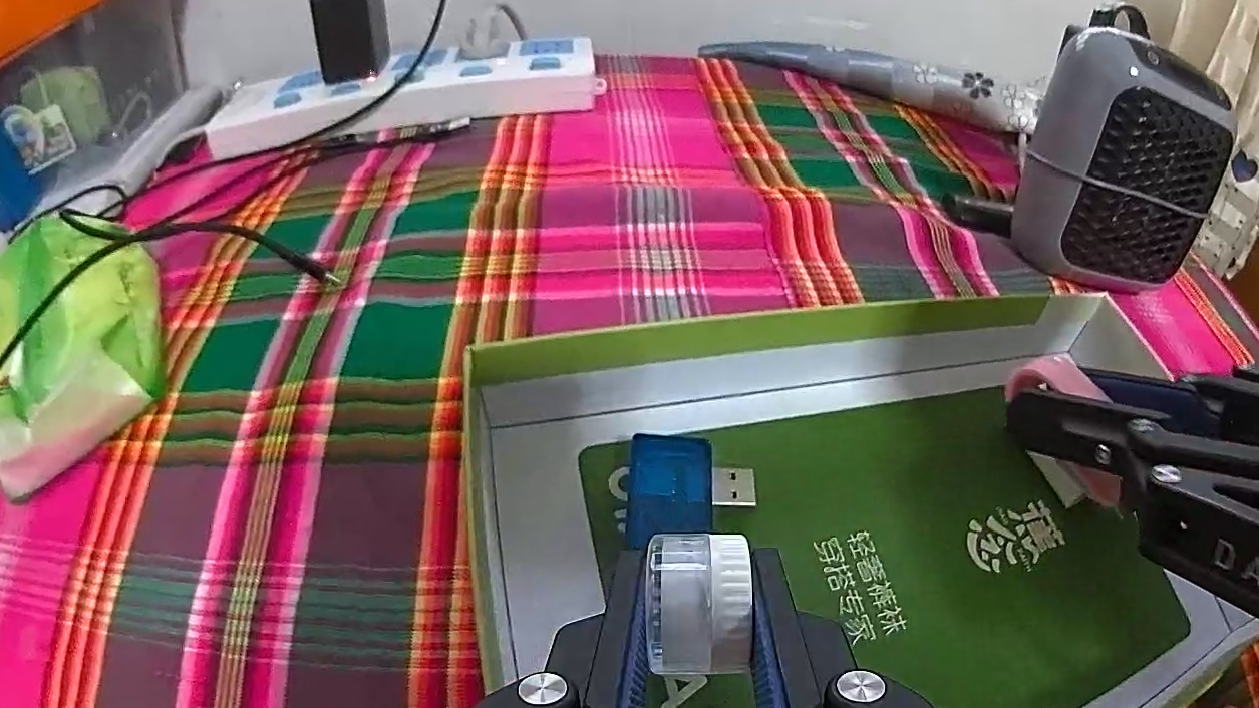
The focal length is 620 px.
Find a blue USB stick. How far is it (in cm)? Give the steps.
Location: (671, 475)
Edges: (624, 491), (712, 491)
Apparent size = 712 - 624 = 88 px
True size ≈ 2.2 cm
Depth = focal length × true size / apparent size = 620 × 2.2 / 88 = 15.5 cm
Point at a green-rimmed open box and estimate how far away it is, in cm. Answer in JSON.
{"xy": [752, 353], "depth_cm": 18.4}
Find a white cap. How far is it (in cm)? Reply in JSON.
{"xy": [732, 604], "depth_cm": 10.3}
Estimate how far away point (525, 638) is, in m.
0.141
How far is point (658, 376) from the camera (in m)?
0.180
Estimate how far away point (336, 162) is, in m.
0.280
